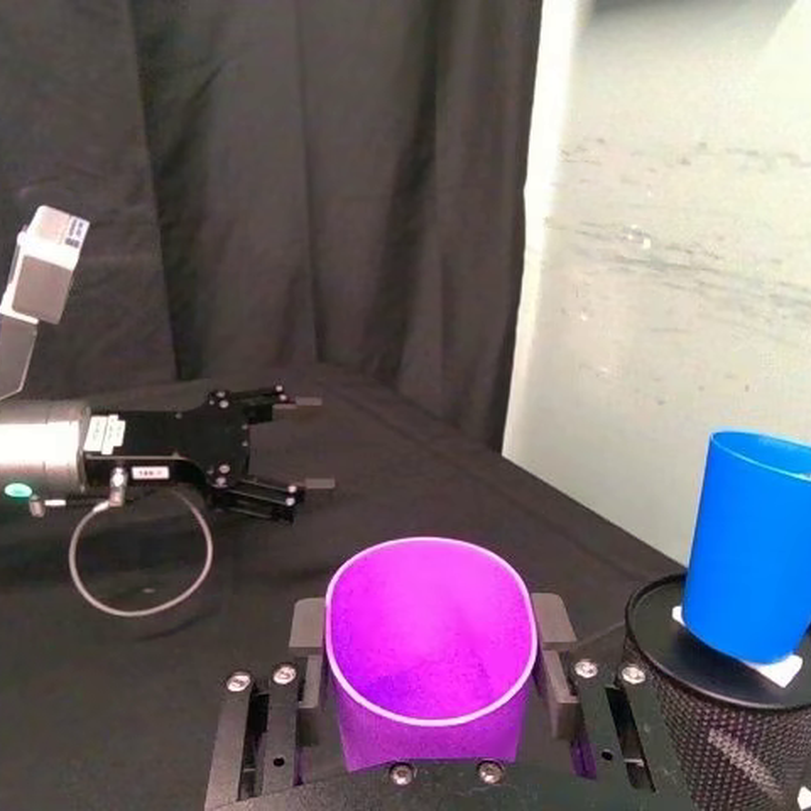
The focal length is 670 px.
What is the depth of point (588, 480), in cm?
96.8
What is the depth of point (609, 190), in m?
0.846
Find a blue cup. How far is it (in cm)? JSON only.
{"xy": [788, 507], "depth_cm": 24.0}
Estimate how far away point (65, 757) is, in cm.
33.5
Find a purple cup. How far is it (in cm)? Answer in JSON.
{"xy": [431, 634], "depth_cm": 17.3}
